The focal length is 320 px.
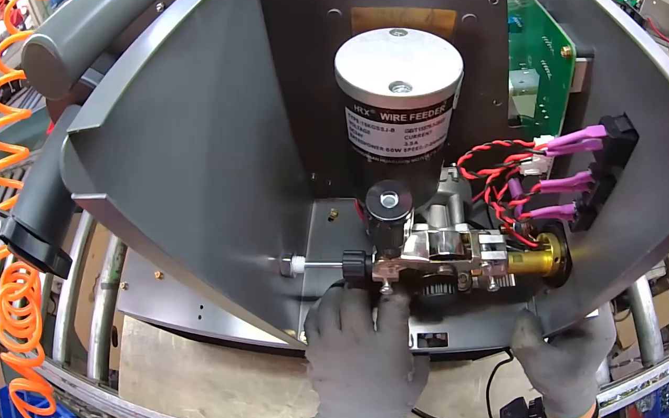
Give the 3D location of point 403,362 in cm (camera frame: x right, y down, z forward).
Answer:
(4.5, 11.0, 20.8)

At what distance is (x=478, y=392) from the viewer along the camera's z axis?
1.133 ft

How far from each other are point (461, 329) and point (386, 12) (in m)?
0.245

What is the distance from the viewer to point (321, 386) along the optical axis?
220 mm

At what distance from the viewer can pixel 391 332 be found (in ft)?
0.684

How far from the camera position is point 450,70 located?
0.422ft

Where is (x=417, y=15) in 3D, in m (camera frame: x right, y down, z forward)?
(0.042, -0.107, 0.151)

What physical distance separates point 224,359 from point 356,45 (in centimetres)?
44.6

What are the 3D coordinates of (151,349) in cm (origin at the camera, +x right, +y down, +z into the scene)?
(-31.2, 22.8, 43.3)

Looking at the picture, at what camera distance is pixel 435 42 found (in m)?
0.142

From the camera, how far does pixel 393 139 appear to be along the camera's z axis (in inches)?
5.76

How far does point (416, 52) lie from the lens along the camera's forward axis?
0.138 m

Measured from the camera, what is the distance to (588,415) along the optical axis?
7.41 inches

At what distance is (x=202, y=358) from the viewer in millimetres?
425
